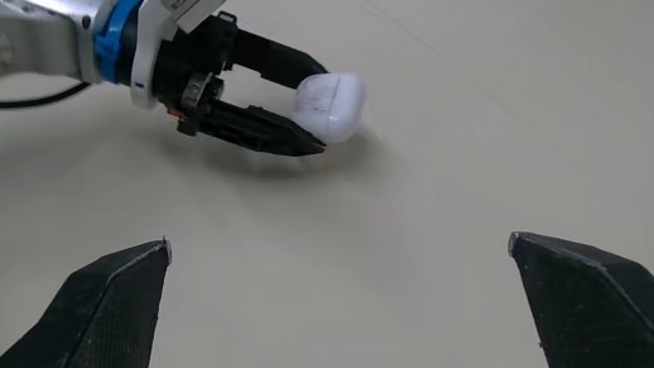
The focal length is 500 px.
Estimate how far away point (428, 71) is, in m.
0.385
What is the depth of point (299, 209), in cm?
29.9
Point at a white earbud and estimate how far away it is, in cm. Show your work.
Position in the image: (330, 100)
Edge pixels: (292, 108), (361, 108)
Size in the image = 361 - 292 = 69 px
Actual size ~ 4.2 cm
Distance = focal length * actual size / size in the image = 500 * 4.2 / 69 = 30.4 cm
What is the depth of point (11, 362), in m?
0.061
